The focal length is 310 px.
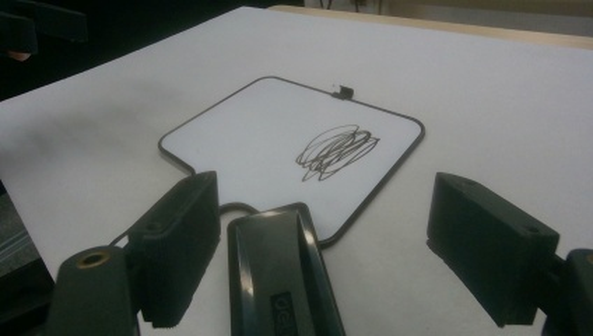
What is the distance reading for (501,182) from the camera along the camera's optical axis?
0.220 metres

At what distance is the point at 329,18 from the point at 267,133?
0.337 m

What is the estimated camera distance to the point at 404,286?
17.3 centimetres

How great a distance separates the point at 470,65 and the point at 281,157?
0.261m

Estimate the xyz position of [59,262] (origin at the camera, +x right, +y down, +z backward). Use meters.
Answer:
(-0.166, 0.066, -0.211)

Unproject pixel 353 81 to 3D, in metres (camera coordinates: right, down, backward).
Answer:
(0.066, -0.100, -0.353)

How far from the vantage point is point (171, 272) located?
6.7 centimetres

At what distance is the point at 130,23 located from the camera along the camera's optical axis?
0.553 metres

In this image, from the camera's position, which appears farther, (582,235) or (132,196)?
(132,196)

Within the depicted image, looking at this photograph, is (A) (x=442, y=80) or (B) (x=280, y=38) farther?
(B) (x=280, y=38)

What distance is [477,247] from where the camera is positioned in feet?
0.254

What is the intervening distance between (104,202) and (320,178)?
0.180 metres

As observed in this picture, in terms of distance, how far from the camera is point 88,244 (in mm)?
220

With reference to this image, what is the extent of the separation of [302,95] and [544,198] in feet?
0.754

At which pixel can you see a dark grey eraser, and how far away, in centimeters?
[279, 280], 16.4 centimeters

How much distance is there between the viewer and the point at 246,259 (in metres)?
0.175

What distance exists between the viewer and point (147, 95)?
1.266 ft

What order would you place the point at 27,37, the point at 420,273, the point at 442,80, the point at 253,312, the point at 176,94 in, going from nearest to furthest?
the point at 253,312 → the point at 420,273 → the point at 27,37 → the point at 442,80 → the point at 176,94
